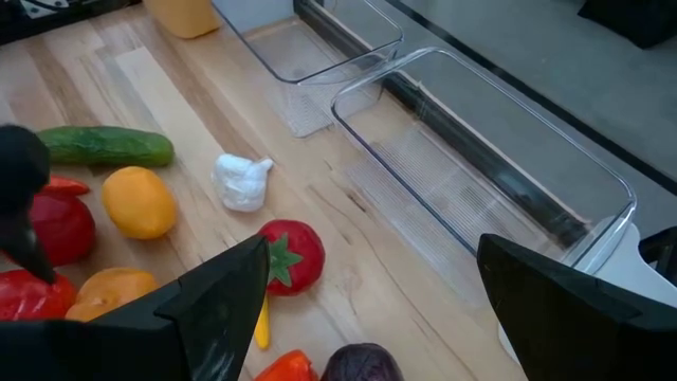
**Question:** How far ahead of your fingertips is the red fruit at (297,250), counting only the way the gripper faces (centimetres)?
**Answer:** Estimated 14.8 centimetres.

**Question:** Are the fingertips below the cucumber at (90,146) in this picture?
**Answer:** Yes.

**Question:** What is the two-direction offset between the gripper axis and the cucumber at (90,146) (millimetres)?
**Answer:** It's 275 millimetres to the left and 24 millimetres down in the gripper's frame.

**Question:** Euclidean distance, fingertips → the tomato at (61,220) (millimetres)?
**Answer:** I'd put it at 310 millimetres.

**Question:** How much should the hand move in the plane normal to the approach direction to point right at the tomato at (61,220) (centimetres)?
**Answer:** In the gripper frame, pointing the fingers straight at the tomato at (61,220) calls for a shift of 25.2 centimetres to the left and 6.9 centimetres down.

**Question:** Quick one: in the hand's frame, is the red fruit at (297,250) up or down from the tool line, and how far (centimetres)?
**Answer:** It's 8.6 centimetres down in the gripper's frame.

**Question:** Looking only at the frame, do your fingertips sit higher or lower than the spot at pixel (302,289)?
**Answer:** The fingertips are higher in the frame.

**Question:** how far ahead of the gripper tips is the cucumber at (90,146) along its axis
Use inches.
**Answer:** 10.0 inches forward.

